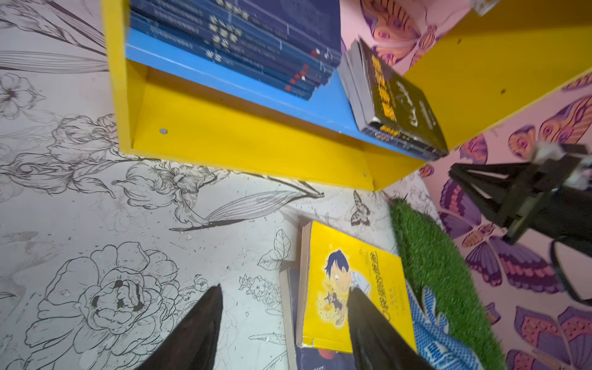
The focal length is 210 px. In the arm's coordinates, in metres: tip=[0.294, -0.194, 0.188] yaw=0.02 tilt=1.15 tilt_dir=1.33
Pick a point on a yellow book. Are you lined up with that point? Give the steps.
Yellow book: pixel (342, 264)
Going straight down, the gripper lands at: (196, 322)
Gap right in the picture ~ 0.183 m
Gap up in the picture ~ 0.070 m
Picture right, in the arm's axes = (cos(yaw), sin(yaw)) = (cos(0.02), sin(0.02)) = (1.000, 0.020)
Picture up, in the arm's axes = (-sin(yaw), cos(yaw)) = (-0.020, 1.000)
Move = gap right * picture right + gap up * picture up = 0.183 * (1.000, 0.020) + 0.070 * (-0.020, 1.000) = (0.182, 0.074) m
New position = tip + move = (0.294, -0.194) + (0.182, 0.074) = (0.476, -0.120) m
Length of the move = sqrt(0.182**2 + 0.074**2) = 0.196 m
Lined up (within 0.02 m)? 0.196 >= 0.02, so no
